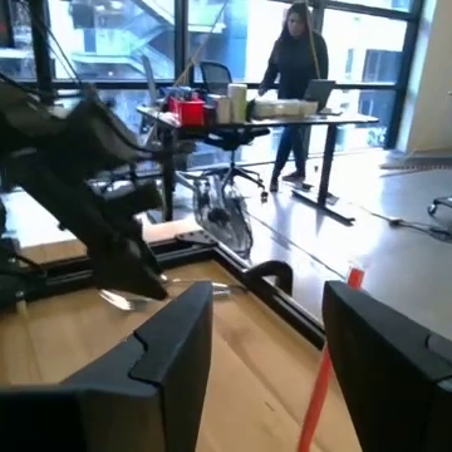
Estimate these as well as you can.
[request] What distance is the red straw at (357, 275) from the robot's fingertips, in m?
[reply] 0.110
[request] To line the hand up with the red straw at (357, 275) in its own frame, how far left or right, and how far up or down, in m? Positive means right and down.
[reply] (0.051, 0.040)
